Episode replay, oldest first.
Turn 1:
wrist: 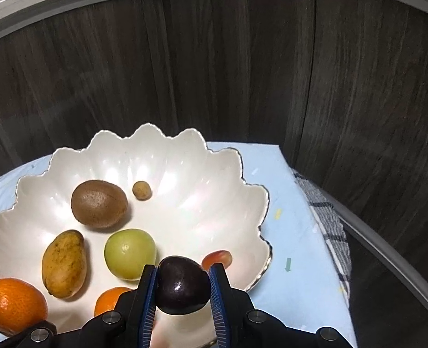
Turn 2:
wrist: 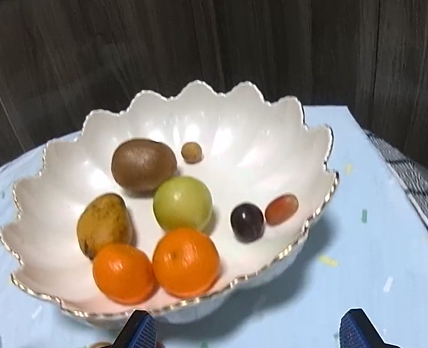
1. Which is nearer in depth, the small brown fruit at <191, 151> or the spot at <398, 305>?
spot at <398, 305>
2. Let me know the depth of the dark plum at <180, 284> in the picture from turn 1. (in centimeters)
9.6
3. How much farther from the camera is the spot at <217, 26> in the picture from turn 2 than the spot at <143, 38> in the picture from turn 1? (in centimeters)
15.1
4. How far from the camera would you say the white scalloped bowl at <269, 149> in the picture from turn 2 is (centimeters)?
31.3
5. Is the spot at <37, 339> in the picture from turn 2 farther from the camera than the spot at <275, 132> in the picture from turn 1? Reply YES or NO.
NO
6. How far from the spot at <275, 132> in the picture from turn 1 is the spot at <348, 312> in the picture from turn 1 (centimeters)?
30.0
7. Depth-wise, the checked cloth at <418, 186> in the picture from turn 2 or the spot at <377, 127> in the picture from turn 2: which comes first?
checked cloth at <418, 186> in the picture from turn 2
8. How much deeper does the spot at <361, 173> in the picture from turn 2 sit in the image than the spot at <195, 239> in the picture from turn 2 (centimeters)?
8.2
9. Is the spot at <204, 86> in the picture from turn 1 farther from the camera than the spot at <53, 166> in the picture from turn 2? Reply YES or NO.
YES
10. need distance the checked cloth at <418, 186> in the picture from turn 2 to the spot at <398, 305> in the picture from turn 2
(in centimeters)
14.3
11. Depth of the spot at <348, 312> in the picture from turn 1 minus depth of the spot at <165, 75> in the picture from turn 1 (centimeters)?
-40.6
